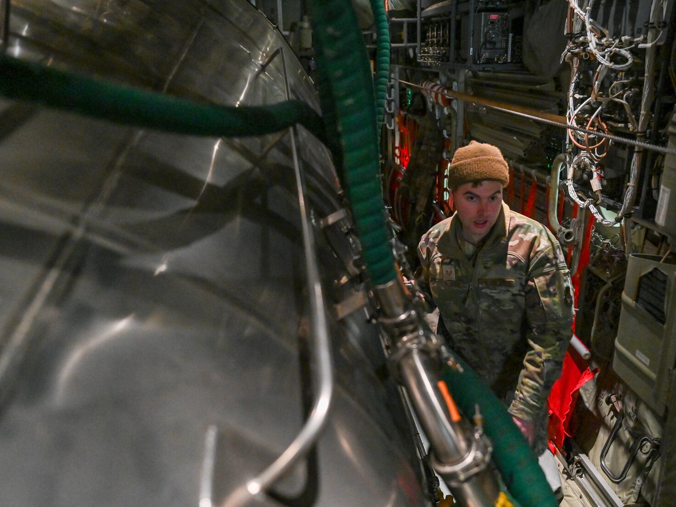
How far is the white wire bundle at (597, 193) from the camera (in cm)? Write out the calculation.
Edge pixels: (580, 151), (608, 226)
Physical size ≈ 42.6 cm
Size in the image = √((608 - 580)² + (226 - 151)²) = 80 px
Focal length ≈ 570 px
Depth = focal length · physical size / size in the image = 570 · 42.6 / 80 = 303.5 cm
